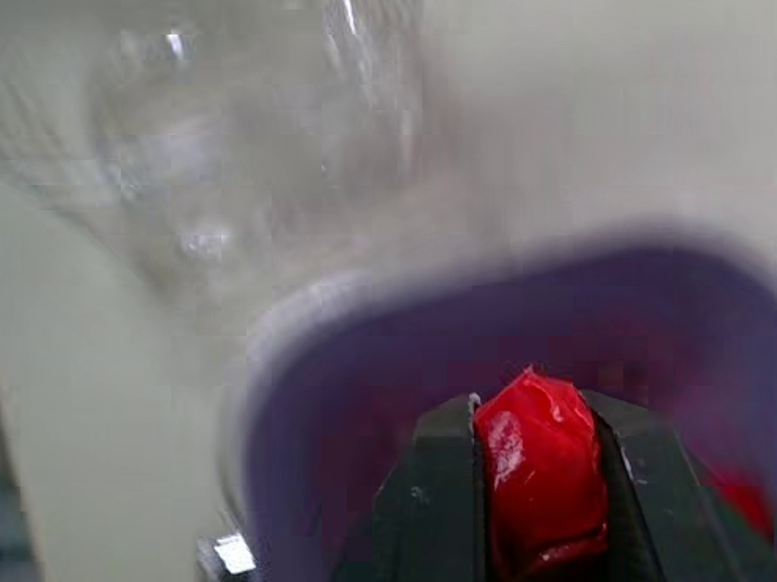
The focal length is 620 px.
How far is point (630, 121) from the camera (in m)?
0.234
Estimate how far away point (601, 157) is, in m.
0.231
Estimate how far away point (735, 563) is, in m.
0.059
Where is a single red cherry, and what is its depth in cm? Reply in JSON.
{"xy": [539, 463], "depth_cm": 7.3}
